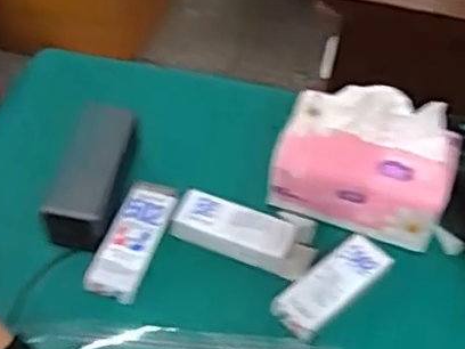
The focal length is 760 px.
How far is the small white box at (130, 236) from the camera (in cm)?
65.2
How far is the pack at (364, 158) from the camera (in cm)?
66.4
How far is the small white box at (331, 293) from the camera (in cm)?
63.6
